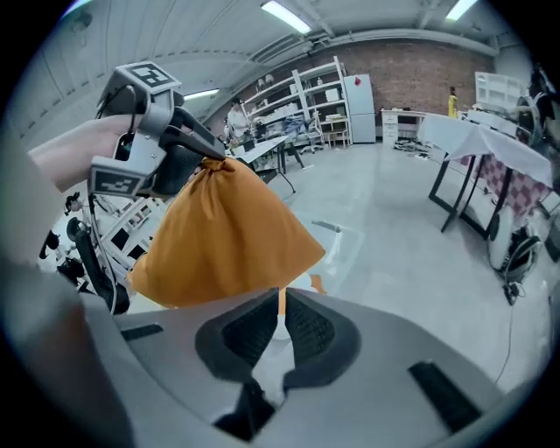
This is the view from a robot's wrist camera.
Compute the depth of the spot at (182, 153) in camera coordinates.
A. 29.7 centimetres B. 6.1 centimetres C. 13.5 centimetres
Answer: C.
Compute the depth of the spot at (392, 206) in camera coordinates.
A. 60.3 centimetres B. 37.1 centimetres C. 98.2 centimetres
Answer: C.
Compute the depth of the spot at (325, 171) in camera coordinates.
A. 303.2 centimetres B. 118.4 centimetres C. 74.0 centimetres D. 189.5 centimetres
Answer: D.
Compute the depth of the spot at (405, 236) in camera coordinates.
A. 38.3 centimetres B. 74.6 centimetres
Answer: B.
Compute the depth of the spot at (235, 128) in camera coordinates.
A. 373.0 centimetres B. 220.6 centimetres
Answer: B.
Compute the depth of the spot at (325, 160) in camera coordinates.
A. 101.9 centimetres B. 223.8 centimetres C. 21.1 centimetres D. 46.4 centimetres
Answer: B.
